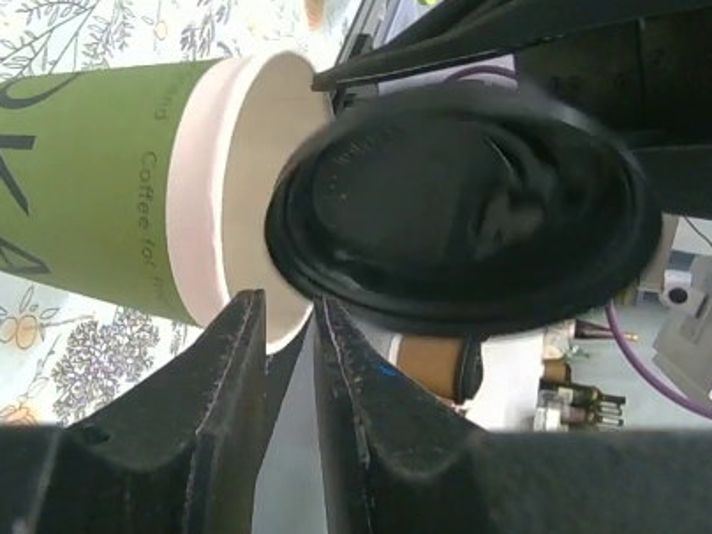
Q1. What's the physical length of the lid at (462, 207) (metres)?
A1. Measured along its longest side, the lid at (462, 207) is about 0.091 m.

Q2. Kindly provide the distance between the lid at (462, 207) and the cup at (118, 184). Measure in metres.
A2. Going straight from the lid at (462, 207) to the cup at (118, 184) covers 0.083 m.

